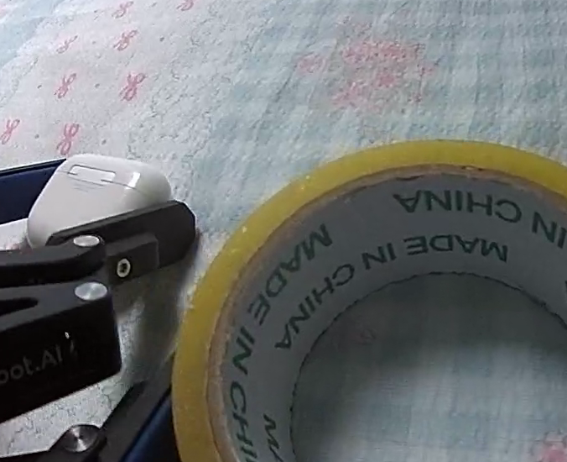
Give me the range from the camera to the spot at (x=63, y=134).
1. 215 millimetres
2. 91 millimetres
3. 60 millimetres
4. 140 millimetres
1. 215 millimetres

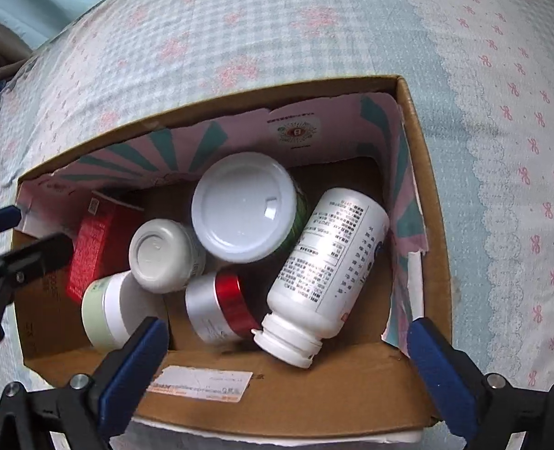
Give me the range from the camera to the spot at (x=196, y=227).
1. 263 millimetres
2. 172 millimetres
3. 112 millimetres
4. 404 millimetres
2. 172 millimetres

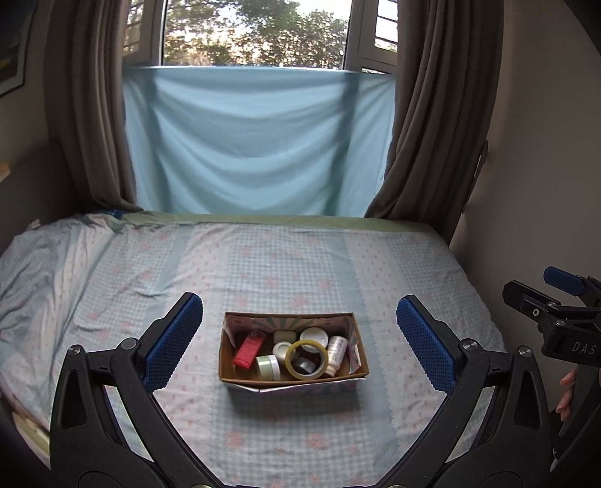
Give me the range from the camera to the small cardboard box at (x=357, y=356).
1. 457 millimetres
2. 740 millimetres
1. 457 millimetres

